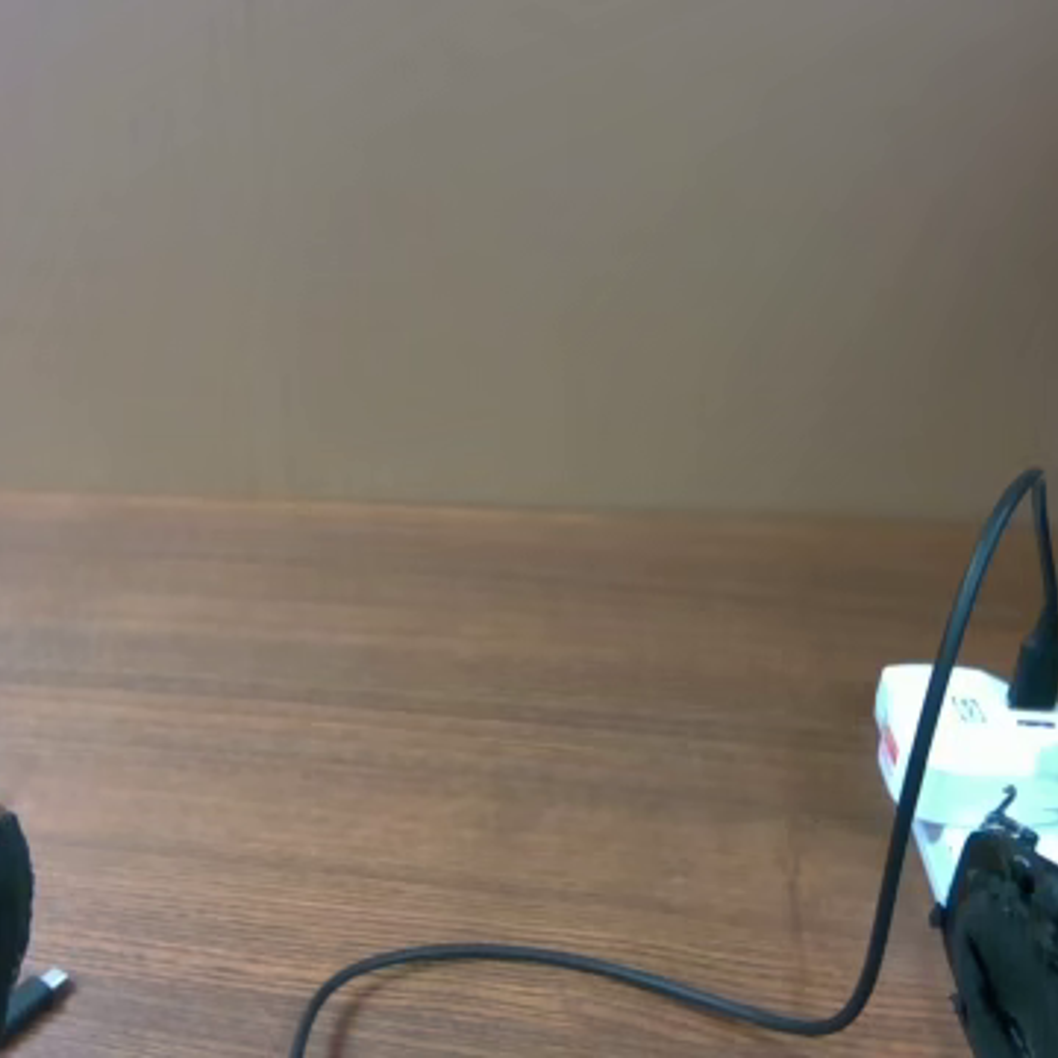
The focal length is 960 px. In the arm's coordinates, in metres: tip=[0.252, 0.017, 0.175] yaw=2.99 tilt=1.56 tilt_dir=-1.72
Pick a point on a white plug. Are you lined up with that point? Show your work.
White plug: pixel (1033, 750)
Going straight down, the gripper lands: below the picture
Offset right in the picture ~ 0.181 m
Offset up in the picture ~ 0.188 m
Picture right, in the arm's axes = (cos(yaw), sin(yaw)) = (cos(2.99), sin(2.99)) = (-0.989, 0.151)
Picture up, in the arm's axes = (-sin(yaw), cos(yaw)) = (-0.151, -0.989)
Move = offset right * picture right + offset up * picture up = 0.181 * (-0.989, 0.151) + 0.188 * (-0.151, -0.989) = (-0.207, -0.159) m
New position = tip + move = (0.252, 0.017) + (-0.207, -0.159) = (0.045, -0.142) m
Distance to move = sqrt((-0.207)**2 + (-0.159)**2) = 0.261 m
Lined up (within 0.02 m)? 0.261 >= 0.02, so no
